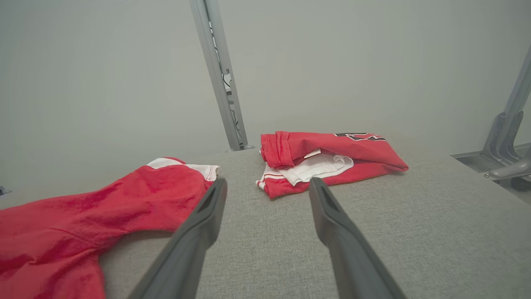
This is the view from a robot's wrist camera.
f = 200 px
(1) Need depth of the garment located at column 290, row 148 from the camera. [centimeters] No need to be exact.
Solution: 32 centimeters
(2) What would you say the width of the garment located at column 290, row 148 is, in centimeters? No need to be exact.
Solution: 8 centimeters
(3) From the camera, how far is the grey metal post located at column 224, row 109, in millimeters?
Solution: 681 millimeters
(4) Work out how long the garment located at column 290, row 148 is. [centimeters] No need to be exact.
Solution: 19 centimeters
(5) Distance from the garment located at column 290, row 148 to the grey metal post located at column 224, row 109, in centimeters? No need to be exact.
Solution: 43 centimeters
